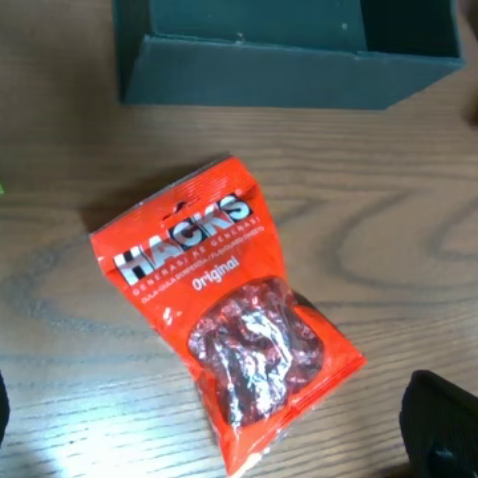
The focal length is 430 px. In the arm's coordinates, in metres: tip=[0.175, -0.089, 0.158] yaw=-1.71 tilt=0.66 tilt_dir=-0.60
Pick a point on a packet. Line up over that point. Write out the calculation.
Packet: pixel (190, 256)
Spot straight below the gripper: (104, 329)
Offset right in the image ≈ 0.044 m
Offset up in the image ≈ 0.042 m
Image right, in the arm's axes = (cos(yaw), sin(yaw)) = (cos(-1.71), sin(-1.71)) = (-0.139, -0.990)
Image up, in the arm's axes = (-sin(yaw), cos(yaw)) = (0.990, -0.139)
Move = offset right * image right + offset up * image up = 0.044 * (-0.139, -0.990) + 0.042 * (0.990, -0.139) = (0.035, -0.049) m
Target = tip + move = (0.175, -0.089) + (0.035, -0.049) = (0.210, -0.138) m
Distance to move = sqrt(0.035^2 + (-0.049)^2) = 0.060 m
Lined up to begin with (within 0.02 m)? 0.060 >= 0.02, so no
